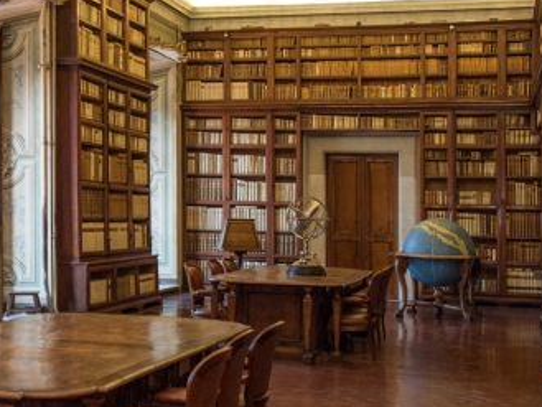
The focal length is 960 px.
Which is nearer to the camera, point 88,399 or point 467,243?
point 88,399

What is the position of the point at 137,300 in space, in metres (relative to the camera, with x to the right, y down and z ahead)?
(-1.66, 1.21, 11.87)

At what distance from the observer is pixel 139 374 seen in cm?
351

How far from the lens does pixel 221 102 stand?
14931 mm

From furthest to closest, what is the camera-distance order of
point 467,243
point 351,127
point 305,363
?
point 351,127 > point 467,243 > point 305,363

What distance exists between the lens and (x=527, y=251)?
1403 cm

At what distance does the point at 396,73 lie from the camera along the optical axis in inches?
578

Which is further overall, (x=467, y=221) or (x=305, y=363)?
(x=467, y=221)

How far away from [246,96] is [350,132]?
1.68m

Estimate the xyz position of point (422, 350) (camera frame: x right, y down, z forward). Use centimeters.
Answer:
(144, 141, 939)

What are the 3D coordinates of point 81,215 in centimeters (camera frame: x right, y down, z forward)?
(-213, 13, 1072)

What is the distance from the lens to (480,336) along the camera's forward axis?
10.5 meters

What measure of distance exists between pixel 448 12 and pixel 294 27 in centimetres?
226

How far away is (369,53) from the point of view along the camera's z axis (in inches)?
580

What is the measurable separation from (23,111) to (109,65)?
1.36 metres

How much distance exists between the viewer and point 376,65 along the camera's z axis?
14.7 meters

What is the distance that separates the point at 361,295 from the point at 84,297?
10.5ft

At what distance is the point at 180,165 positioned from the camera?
14889 mm

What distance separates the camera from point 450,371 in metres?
8.13

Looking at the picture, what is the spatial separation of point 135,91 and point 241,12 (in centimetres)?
317

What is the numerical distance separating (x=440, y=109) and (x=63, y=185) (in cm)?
615

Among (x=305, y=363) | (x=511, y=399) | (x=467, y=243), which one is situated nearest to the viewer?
(x=511, y=399)

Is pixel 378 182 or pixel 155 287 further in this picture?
pixel 378 182
